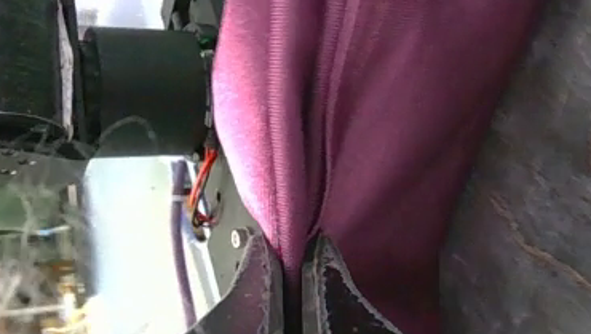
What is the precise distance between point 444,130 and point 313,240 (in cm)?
4.4

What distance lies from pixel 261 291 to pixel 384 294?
0.234 feet

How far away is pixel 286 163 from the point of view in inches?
4.89

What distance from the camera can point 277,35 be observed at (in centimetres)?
12.2

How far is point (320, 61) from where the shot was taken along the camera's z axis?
0.410 feet

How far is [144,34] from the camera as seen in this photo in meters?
0.330

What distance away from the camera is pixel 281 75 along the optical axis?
0.402 ft

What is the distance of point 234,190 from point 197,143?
0.100ft

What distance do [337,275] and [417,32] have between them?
2.05 inches

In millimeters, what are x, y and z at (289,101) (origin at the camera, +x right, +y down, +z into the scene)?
(-1, -12, 123)

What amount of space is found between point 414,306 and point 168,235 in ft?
0.976

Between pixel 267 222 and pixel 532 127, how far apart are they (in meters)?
0.075

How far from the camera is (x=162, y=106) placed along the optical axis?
0.319 meters

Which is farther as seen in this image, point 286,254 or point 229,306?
point 286,254

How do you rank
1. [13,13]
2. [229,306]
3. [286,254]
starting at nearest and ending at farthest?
[229,306], [286,254], [13,13]

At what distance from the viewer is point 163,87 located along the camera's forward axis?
1.045ft

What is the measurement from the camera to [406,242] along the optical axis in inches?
6.72

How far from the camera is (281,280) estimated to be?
0.115m

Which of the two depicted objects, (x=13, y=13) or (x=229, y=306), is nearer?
(x=229, y=306)

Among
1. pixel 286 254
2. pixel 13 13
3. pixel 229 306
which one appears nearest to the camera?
pixel 229 306

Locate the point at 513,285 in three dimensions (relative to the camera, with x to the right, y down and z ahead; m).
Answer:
(0.055, 0.030, 0.172)

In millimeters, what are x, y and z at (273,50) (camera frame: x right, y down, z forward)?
(-4, -21, 123)
